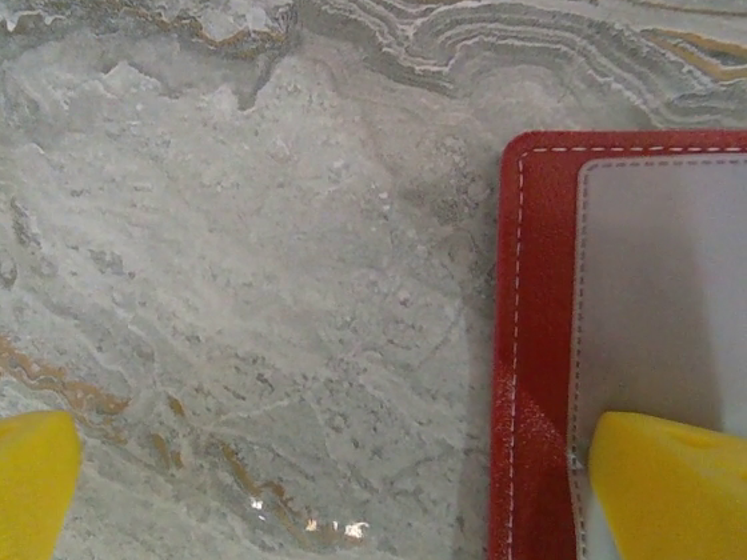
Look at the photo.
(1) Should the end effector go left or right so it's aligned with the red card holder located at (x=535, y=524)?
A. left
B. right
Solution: B.
